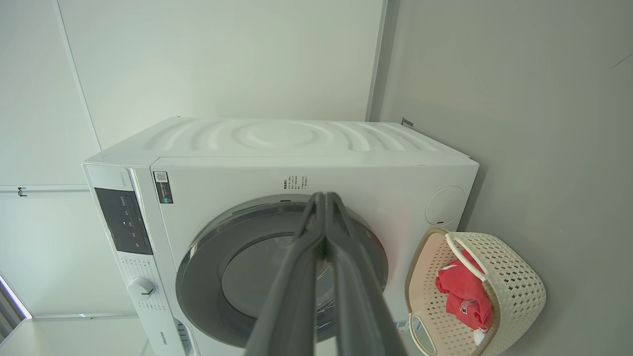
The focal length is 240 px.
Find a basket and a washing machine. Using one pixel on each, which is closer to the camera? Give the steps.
Basket: pixel (511, 282), depth: about 35.9 cm
Washing machine: pixel (203, 186), depth: about 41.0 cm
Compare the depths: 35.9 < 41.0
Answer: basket
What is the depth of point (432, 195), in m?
0.506
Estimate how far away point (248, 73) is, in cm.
86.7
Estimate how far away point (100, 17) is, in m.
0.726
